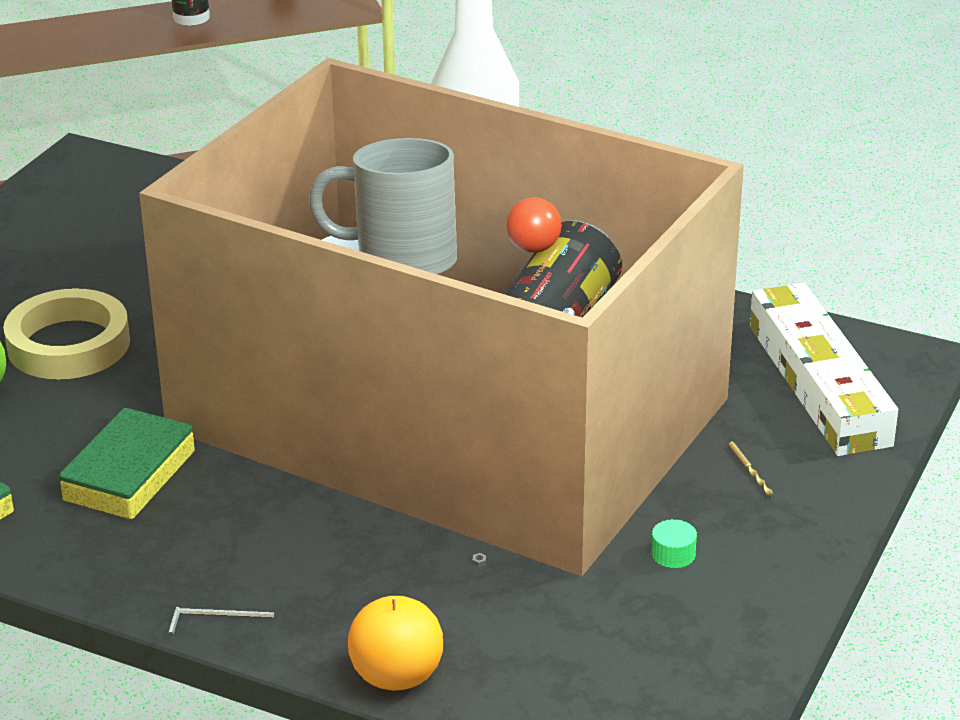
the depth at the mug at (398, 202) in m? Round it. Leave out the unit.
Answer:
1.6
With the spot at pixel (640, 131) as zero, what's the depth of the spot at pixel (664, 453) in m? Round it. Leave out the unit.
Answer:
-1.8
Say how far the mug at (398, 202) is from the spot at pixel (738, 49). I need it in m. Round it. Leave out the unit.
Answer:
2.2
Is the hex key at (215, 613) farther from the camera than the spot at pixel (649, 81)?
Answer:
no
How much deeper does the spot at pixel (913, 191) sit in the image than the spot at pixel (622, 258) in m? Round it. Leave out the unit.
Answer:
1.6
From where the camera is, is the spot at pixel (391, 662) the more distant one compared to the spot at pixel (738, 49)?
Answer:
no
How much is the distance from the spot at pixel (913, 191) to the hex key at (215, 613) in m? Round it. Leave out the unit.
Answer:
2.0
